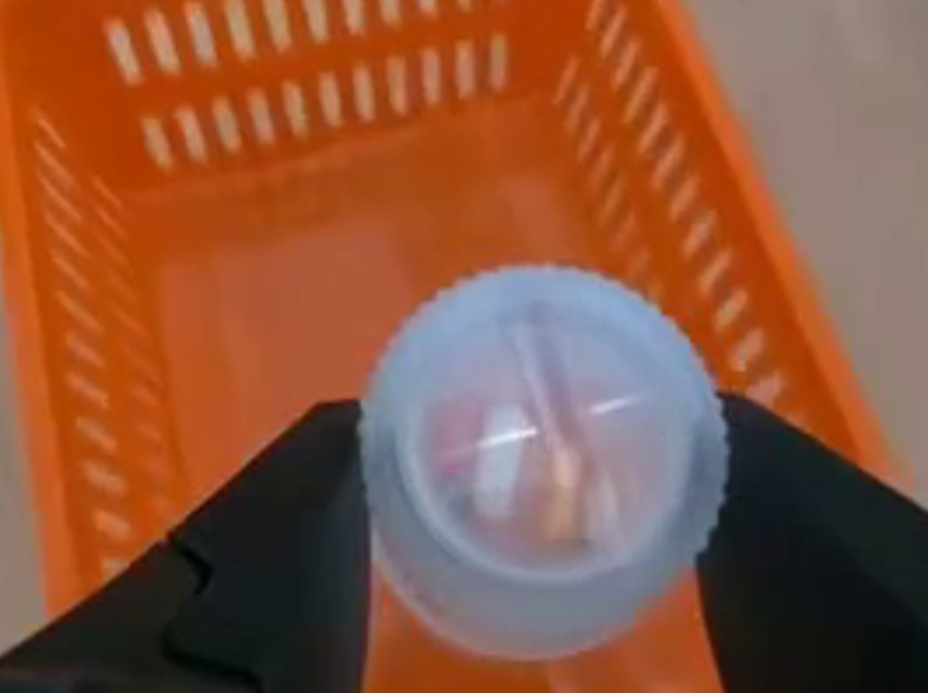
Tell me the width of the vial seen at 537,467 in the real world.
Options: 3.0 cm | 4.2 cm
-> 3.0 cm
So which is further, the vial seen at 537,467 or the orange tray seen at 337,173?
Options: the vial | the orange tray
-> the orange tray
